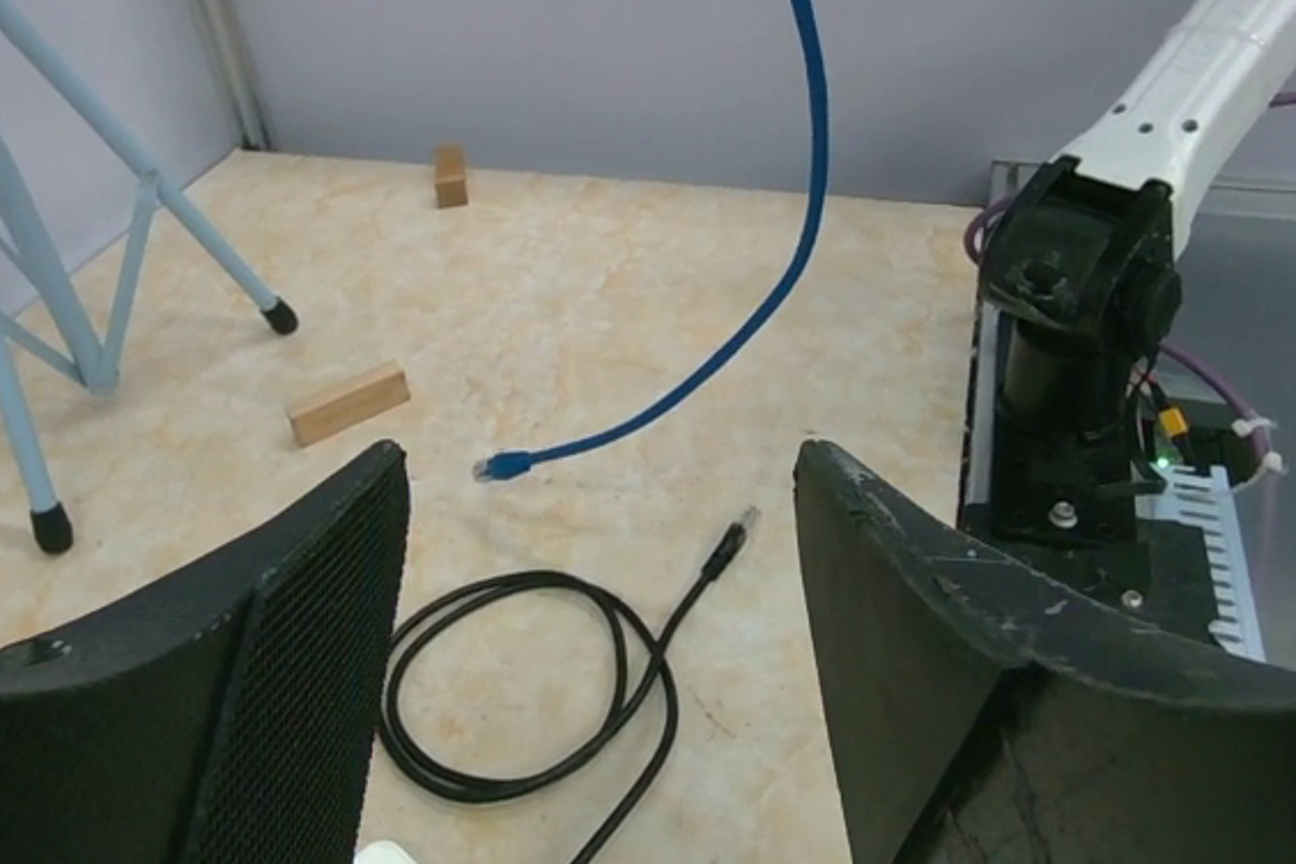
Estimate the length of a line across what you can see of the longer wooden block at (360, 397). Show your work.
Actual size ~ 7.4 cm
Edge pixels: (293, 427), (405, 379)
Apparent size = sqrt((405 - 293)**2 + (427 - 379)**2) = 122 px
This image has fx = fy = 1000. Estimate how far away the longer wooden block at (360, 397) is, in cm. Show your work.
Distance = focal length * actual size / apparent size = 1000 * 7.4 / 122 = 60.7 cm
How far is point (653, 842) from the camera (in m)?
0.40
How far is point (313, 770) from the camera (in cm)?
9.9
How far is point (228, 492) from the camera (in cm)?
58.9
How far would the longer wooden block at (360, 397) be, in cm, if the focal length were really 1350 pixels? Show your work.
Distance = focal length * actual size / apparent size = 1350 * 7.4 / 122 = 81.9 cm
